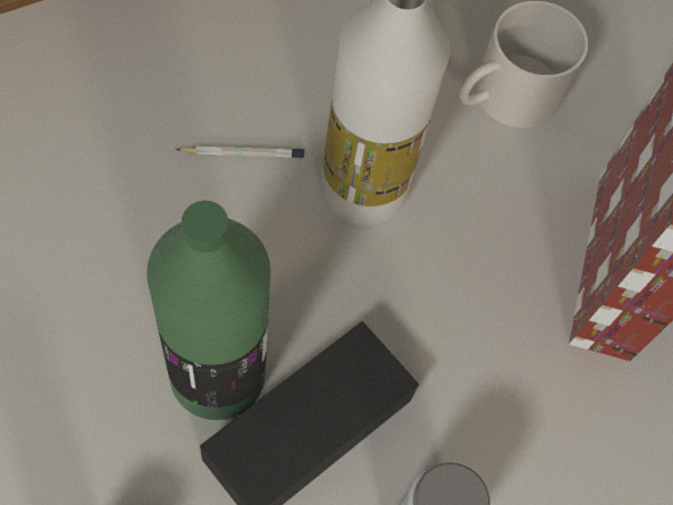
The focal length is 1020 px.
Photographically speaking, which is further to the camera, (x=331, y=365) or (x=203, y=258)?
(x=331, y=365)

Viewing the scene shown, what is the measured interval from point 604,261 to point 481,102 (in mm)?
240

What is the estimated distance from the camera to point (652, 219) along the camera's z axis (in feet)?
2.617

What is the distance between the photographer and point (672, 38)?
3.714 feet

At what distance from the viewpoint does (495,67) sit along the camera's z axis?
1.004 m

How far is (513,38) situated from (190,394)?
1.668ft

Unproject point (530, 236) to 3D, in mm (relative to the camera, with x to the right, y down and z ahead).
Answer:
(190, -16, 1016)

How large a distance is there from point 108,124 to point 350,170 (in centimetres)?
27.5

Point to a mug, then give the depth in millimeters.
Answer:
(533,50), 1091 millimeters

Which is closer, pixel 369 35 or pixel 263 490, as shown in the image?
pixel 369 35

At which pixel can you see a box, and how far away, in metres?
(308, 422), 0.863 metres

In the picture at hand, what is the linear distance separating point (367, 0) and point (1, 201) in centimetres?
44.8

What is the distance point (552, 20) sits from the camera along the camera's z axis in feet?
3.423

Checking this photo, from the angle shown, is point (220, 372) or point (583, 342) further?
point (583, 342)

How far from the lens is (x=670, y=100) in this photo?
848 mm

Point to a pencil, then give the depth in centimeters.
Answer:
[244,151], 102.1 centimeters

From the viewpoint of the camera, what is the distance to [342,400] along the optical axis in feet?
2.868

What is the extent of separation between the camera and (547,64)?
109.6 centimetres

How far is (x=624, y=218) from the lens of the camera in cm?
88.9

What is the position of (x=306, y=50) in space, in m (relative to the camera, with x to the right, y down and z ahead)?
(-0.032, -0.215, 1.089)
